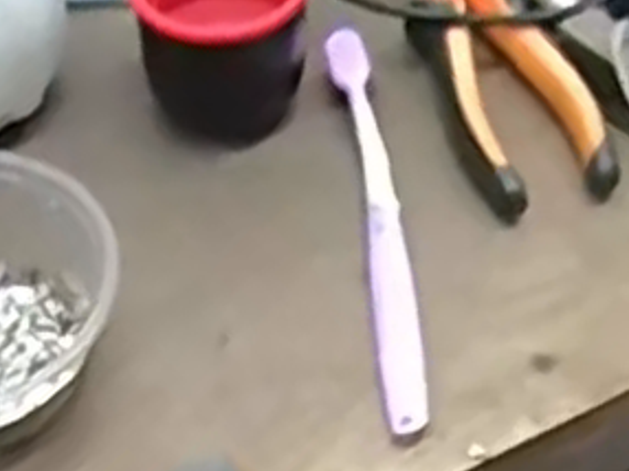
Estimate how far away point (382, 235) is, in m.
0.513
